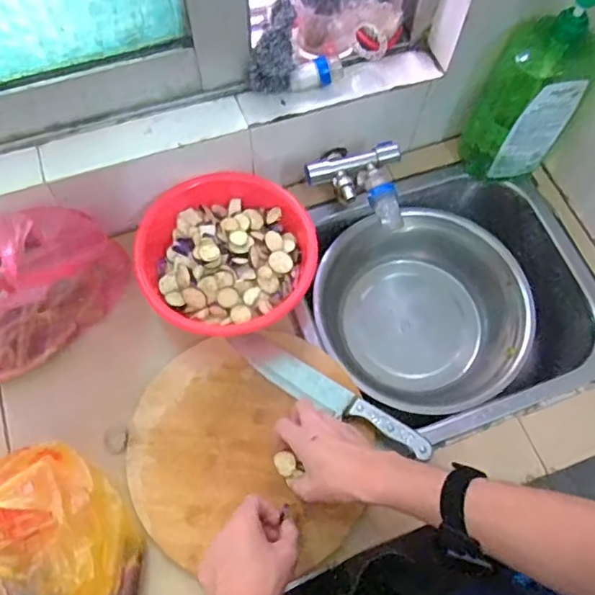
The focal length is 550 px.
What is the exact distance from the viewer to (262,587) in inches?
20.01

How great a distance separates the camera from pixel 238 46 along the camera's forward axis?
2.132 feet

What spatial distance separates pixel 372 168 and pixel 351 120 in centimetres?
10.3

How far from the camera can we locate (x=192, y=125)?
26.83 inches

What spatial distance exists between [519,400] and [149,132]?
0.580 meters

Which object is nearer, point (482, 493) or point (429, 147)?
point (482, 493)

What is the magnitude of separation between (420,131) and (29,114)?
526 mm

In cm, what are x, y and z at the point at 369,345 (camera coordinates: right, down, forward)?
(11.6, 7.7, 88.0)

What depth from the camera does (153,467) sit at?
0.659 meters

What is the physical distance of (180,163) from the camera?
735 mm

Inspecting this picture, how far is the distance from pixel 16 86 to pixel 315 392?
49.3cm

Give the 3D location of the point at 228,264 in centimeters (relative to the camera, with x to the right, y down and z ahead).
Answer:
(-8.7, -4.1, 68.8)

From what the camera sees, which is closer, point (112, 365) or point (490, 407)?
point (490, 407)

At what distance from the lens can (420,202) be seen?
35.13 inches

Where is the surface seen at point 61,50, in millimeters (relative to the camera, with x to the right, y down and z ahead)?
(-255, -267, 590)

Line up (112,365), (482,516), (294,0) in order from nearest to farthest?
1. (482,516)
2. (294,0)
3. (112,365)

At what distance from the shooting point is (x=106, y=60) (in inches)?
24.76

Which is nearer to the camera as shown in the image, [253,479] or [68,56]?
[68,56]

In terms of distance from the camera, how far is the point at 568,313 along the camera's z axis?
0.772 m

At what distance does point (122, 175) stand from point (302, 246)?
0.250 m

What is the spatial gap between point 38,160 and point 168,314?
242mm

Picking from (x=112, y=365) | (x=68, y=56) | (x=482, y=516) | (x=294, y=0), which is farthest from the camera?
(x=112, y=365)

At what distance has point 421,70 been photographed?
71.8 centimetres
